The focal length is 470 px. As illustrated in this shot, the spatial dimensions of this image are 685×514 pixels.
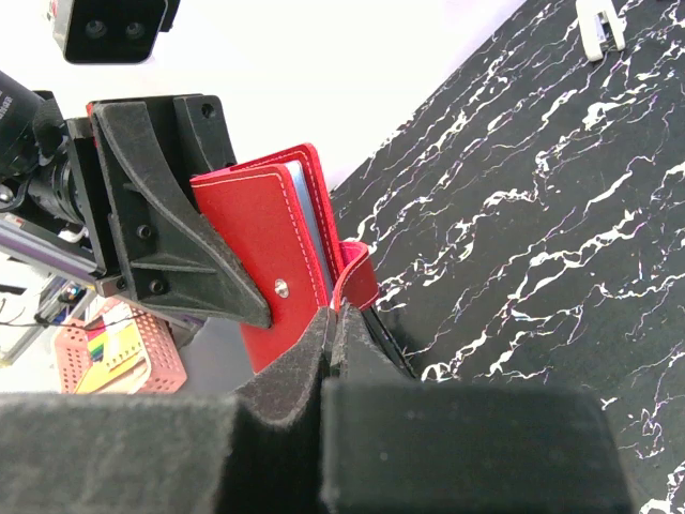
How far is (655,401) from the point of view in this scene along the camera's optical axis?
0.365m

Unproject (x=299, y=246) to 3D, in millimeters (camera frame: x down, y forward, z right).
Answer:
(-4, 179, -16)

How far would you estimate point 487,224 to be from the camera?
550 millimetres

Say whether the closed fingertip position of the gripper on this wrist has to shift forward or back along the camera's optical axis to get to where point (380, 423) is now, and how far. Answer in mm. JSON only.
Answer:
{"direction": "back", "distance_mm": 117}

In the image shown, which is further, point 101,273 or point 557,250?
point 557,250

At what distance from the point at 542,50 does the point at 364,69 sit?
0.257 m

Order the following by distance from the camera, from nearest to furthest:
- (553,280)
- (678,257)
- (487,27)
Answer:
(678,257) < (553,280) < (487,27)

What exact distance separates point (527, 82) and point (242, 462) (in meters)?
0.677

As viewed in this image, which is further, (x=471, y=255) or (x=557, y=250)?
(x=471, y=255)

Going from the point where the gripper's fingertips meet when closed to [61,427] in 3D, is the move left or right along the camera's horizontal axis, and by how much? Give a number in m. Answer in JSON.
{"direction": "left", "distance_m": 0.018}

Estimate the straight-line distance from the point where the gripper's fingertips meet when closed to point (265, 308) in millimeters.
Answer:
65

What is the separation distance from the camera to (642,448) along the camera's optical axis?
0.356 meters

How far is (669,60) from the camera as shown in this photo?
0.498m

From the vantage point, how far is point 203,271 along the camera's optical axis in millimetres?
220

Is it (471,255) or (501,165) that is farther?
(501,165)

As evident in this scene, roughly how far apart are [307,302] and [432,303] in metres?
0.380

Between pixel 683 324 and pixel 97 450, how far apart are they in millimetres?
464

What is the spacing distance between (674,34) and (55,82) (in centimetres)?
74.7

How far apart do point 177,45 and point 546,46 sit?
0.495m

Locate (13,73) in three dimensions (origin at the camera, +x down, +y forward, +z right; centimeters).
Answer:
(-22.7, 58.8, -40.7)

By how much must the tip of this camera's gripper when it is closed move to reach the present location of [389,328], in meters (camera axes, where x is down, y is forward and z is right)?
(0.069, 0.422, 0.060)

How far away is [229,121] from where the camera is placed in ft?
2.286

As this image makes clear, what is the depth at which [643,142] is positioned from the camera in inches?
18.66

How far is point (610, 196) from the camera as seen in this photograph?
0.470 meters

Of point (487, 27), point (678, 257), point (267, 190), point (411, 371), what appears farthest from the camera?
point (487, 27)

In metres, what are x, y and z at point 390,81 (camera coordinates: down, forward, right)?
(-0.281, 0.746, 0.077)

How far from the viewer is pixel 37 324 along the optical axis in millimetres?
1182
